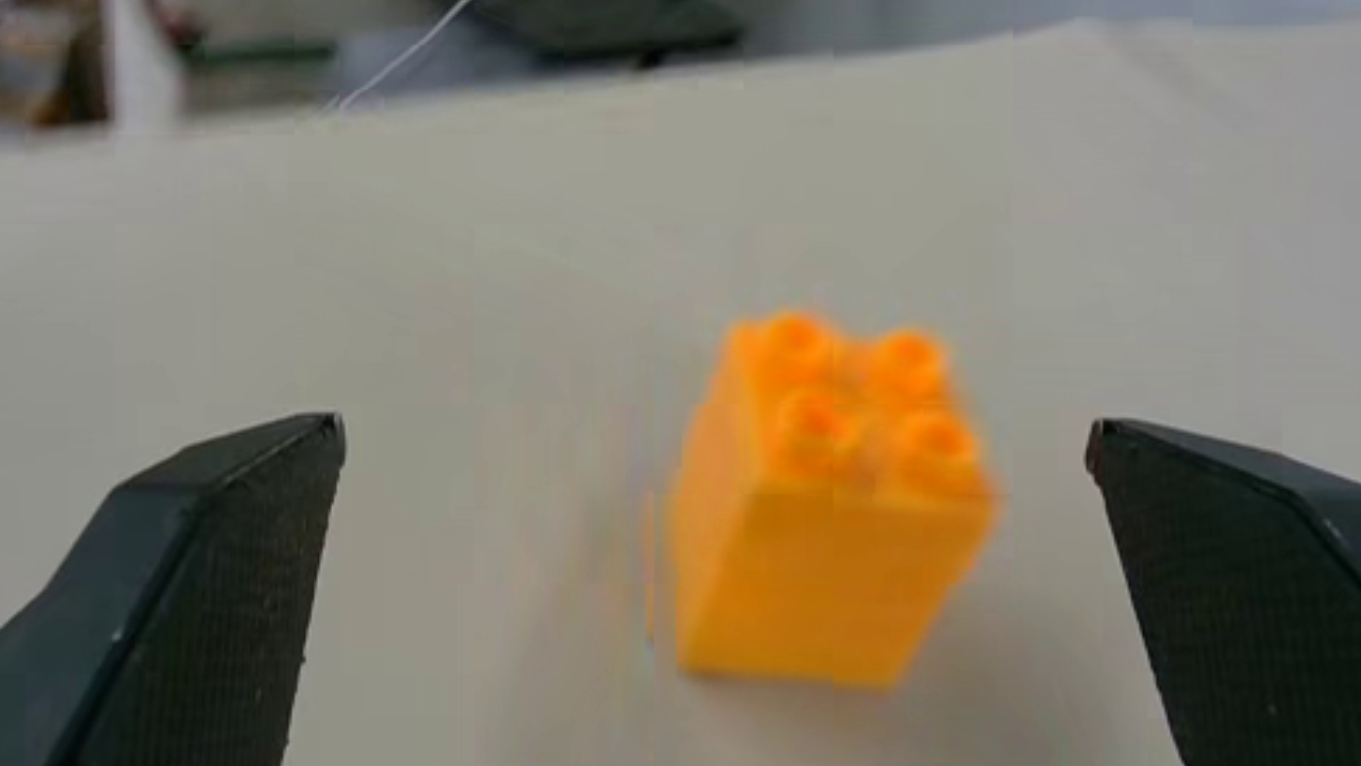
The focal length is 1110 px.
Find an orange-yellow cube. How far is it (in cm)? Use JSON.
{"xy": [832, 492], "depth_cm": 14.6}
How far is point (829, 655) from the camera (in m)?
0.16
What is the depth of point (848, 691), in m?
0.16
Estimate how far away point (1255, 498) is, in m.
0.08
